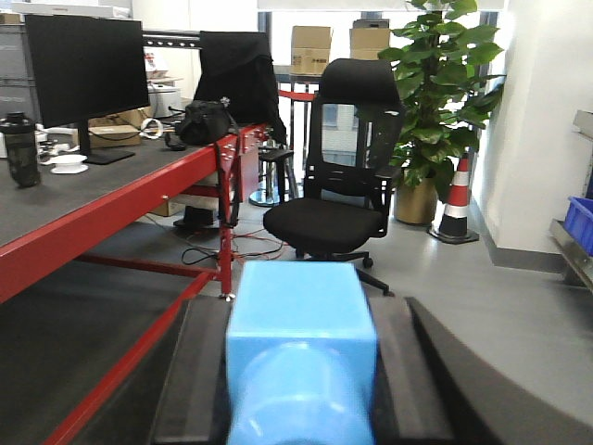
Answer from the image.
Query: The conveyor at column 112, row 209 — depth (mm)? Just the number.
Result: 1299
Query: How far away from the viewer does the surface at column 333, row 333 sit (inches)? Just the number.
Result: 3.4
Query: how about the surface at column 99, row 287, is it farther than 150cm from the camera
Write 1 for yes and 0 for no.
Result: 1
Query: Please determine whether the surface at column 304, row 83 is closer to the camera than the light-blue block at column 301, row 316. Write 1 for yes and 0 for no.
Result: 0
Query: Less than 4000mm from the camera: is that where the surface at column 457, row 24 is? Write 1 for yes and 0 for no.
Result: 1
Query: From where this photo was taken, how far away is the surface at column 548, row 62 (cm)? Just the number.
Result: 206.8
